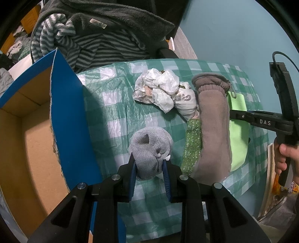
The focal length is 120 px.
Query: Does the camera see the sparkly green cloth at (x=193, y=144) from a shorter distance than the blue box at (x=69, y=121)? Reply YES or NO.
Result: NO.
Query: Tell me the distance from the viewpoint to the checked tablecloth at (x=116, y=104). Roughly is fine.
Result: 201mm.
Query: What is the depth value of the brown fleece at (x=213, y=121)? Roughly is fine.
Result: 151mm.
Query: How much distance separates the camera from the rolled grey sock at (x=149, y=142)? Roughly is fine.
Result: 101mm.
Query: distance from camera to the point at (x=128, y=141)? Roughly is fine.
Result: 192mm.
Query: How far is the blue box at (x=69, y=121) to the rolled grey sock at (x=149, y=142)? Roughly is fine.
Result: 100mm.
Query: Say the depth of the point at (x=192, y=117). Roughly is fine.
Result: 188mm.
